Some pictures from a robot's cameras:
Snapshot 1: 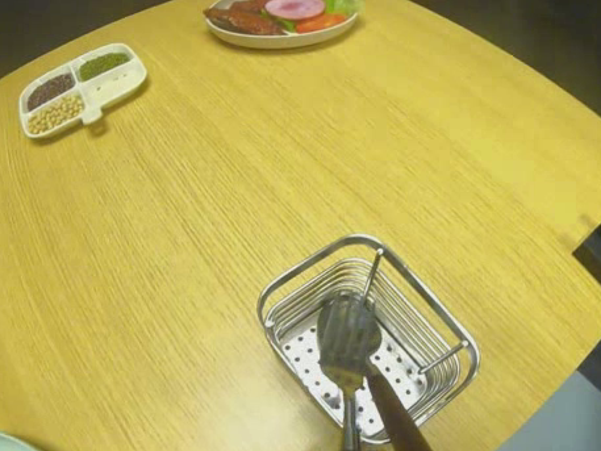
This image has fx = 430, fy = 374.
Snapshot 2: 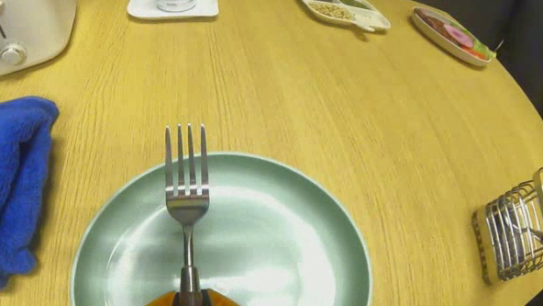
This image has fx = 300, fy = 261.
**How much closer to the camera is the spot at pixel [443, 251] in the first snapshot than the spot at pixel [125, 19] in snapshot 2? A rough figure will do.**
48 mm

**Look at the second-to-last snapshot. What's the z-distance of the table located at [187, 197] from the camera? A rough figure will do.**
approximately 344 mm

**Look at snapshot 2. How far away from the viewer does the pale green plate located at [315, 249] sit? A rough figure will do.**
approximately 199 mm

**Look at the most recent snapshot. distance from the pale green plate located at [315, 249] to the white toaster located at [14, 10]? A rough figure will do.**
approximately 371 mm

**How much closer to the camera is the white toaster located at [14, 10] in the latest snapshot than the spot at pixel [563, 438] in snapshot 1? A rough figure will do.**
672 mm

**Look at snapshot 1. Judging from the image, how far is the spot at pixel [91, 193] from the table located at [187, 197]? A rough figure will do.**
approximately 96 mm

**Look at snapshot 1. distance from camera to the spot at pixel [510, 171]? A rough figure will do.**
approximately 350 mm

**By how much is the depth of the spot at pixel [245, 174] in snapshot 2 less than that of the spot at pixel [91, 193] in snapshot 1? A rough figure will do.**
141 mm

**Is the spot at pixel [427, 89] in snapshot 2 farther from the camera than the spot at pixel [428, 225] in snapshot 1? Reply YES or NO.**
YES

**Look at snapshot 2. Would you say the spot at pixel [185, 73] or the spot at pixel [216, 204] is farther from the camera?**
the spot at pixel [185, 73]

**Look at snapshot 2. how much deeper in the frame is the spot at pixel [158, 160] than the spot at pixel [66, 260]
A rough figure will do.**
approximately 65 mm

